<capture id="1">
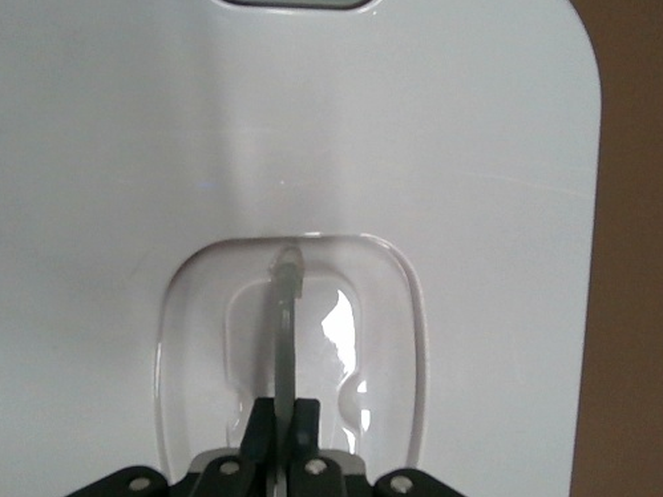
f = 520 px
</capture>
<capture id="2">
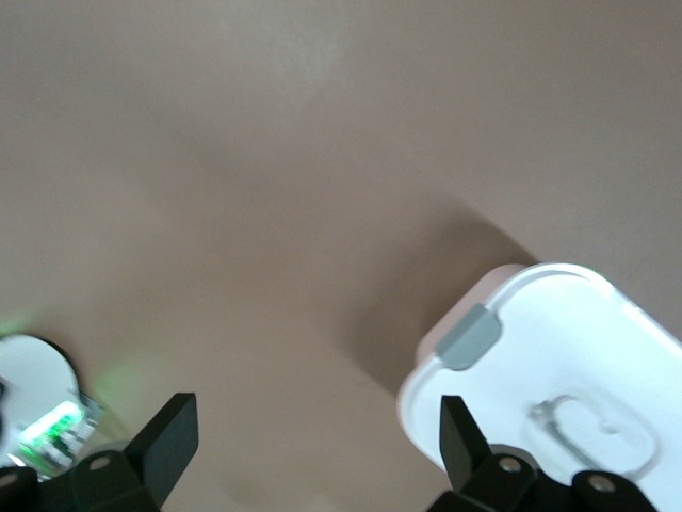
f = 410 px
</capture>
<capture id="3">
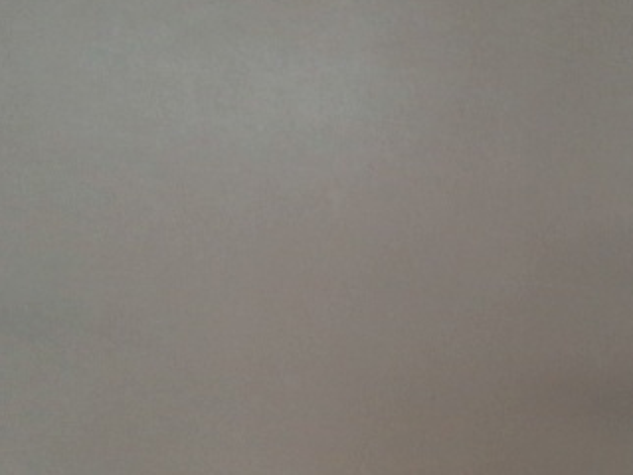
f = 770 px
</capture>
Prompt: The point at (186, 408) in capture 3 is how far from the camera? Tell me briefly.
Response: Around 647 millimeters.

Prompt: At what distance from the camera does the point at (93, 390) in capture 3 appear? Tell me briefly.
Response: Somewhere near 664 millimeters.

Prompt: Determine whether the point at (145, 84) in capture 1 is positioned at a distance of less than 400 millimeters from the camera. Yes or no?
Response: yes

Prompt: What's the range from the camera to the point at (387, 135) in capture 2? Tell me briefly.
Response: Looks like 499 millimeters.

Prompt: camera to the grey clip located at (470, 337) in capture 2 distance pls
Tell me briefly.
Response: I'd say 378 millimeters.

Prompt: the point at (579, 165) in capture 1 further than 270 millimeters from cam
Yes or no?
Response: no

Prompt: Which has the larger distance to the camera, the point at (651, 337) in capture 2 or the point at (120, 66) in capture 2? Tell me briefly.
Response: The point at (120, 66) in capture 2 is further away.

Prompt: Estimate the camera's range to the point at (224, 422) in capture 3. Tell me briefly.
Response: Somewhere near 641 millimeters.

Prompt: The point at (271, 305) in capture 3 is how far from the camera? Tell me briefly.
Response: Roughly 622 millimeters from the viewpoint.

